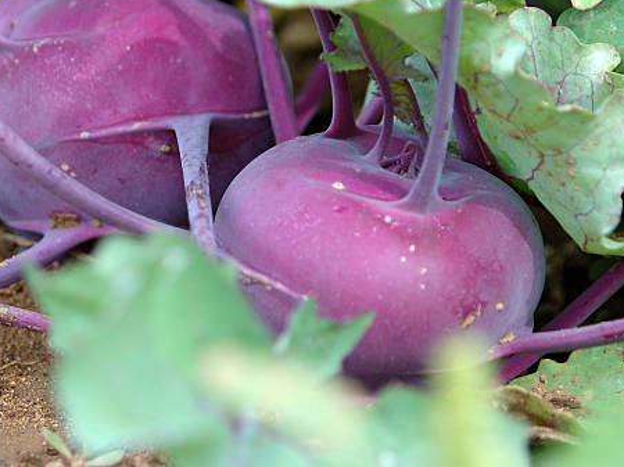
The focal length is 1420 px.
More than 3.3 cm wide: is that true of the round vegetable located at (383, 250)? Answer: yes
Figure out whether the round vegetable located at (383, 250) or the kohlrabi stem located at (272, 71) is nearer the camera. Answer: round vegetable
